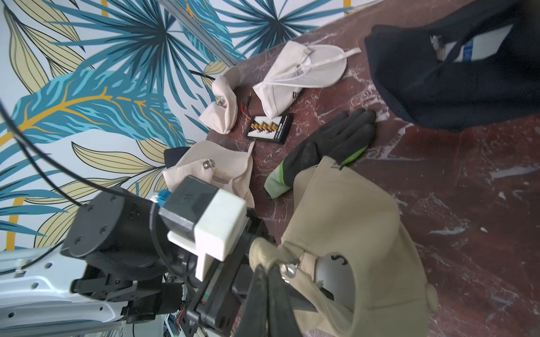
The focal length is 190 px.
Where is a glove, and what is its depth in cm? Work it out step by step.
Location: (342, 139)
Edge pixels: (268, 193), (375, 115)
Span in pixels = √((375 - 268)² + (193 - 115)²) = 132 px
Actual span ≈ 23.7 cm
Distance from the camera = focal length × actual span / span in pixels = 190 × 23.7 / 132 = 34.1 cm
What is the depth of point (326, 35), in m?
0.49
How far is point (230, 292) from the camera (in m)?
0.15
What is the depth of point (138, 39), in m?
0.63
